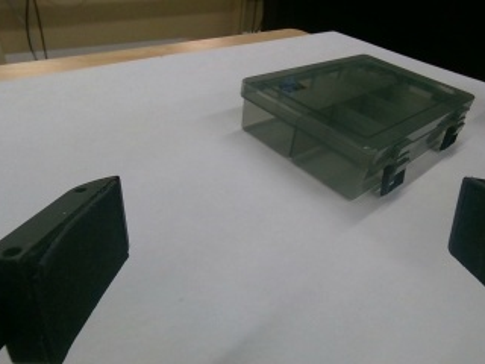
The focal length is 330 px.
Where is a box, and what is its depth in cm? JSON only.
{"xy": [350, 114], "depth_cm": 25.6}
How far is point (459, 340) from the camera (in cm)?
16.6
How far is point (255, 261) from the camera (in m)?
0.189
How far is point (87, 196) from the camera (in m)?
0.077
